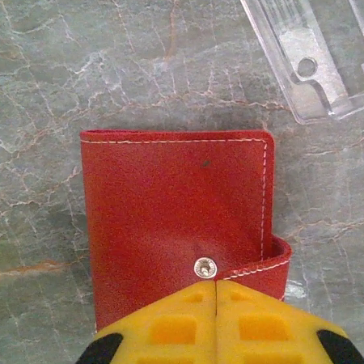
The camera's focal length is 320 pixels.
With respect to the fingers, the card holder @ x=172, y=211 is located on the left.
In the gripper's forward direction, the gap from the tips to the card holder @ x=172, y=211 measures 3.2 centimetres.
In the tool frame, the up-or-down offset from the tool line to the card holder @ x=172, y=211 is 0.9 centimetres up.
